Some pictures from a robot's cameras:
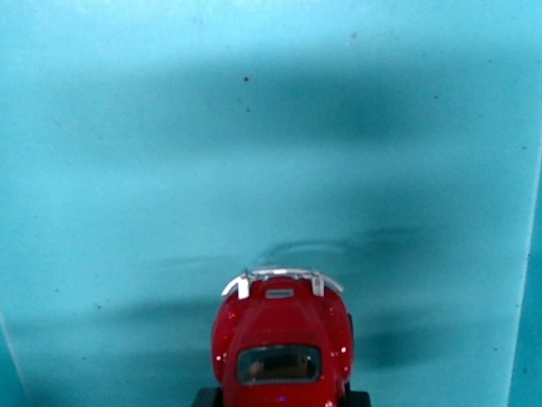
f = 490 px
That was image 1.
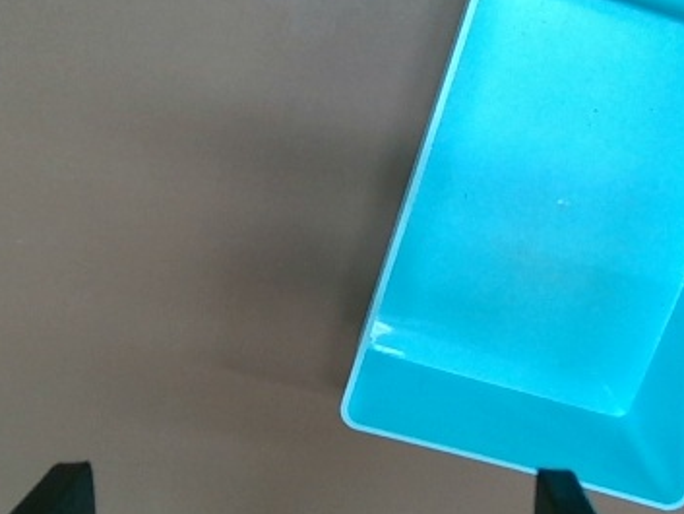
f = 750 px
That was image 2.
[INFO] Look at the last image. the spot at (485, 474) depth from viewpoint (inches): 24.1
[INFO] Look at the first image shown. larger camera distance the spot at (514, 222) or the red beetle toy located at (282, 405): spot at (514, 222)
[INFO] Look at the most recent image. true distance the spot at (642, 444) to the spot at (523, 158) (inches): 9.3
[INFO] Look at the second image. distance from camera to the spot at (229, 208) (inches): 21.6
